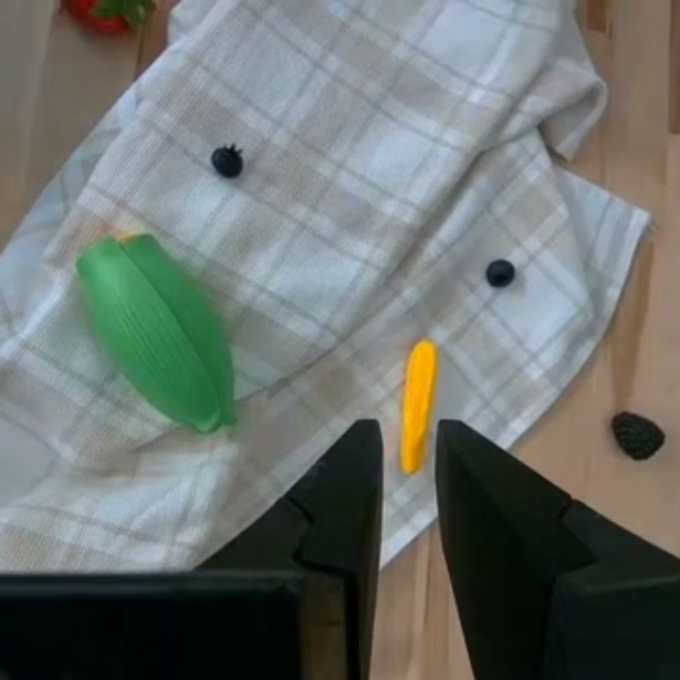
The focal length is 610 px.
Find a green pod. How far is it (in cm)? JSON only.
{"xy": [159, 327], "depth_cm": 24.1}
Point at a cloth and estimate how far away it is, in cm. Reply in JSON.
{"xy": [393, 104], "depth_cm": 32.1}
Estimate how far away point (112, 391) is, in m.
0.27
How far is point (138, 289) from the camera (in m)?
0.24
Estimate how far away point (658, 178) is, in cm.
36.6
